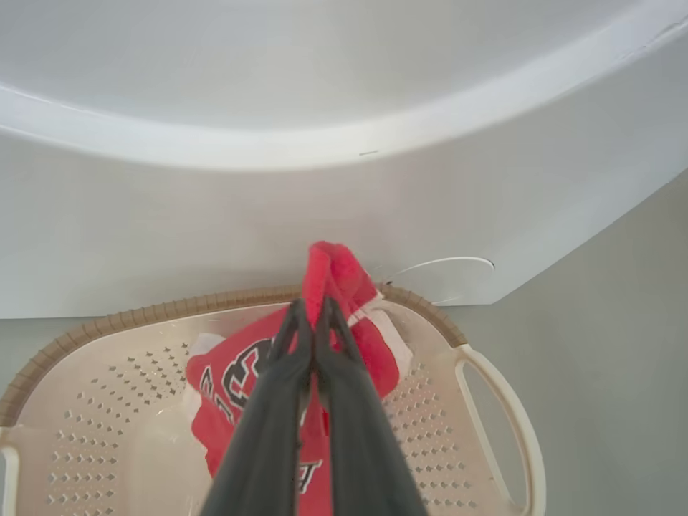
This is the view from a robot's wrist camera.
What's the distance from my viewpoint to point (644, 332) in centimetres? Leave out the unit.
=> 50.9
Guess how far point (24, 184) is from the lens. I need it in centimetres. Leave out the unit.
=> 15.9
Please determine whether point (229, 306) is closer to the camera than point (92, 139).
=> no
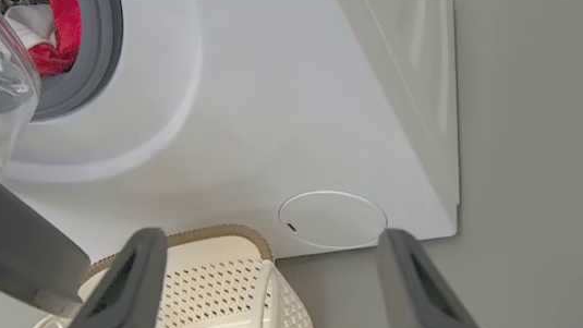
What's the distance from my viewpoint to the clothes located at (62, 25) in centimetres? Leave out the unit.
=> 48.9
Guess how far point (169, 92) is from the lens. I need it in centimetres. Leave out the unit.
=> 44.8
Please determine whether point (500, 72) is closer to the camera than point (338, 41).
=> no
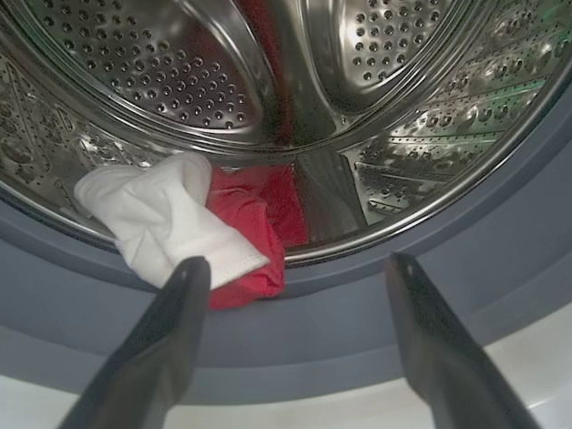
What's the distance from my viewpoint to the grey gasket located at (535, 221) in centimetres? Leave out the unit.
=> 18.5
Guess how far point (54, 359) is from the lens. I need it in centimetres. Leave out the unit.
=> 18.8
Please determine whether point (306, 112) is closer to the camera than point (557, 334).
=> no
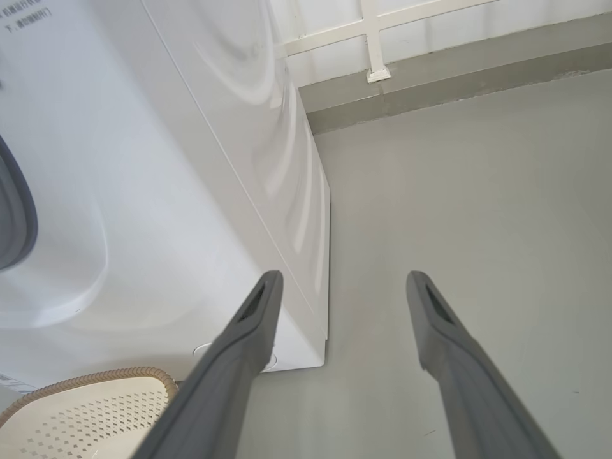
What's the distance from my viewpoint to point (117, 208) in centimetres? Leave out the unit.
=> 24.1
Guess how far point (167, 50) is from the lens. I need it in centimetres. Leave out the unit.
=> 20.6
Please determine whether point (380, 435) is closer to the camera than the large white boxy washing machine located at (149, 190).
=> no
